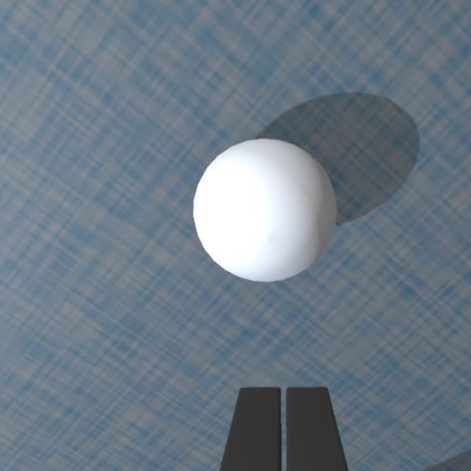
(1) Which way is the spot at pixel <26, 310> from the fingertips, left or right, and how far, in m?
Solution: left 0.147 m
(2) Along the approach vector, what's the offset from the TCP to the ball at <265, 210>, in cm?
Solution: approx. 11.9 cm
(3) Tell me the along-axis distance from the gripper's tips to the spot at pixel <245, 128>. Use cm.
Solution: approx. 18.5 cm
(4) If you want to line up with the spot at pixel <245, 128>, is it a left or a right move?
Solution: left
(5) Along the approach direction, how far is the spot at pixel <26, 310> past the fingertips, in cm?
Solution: approx. 18.1 cm
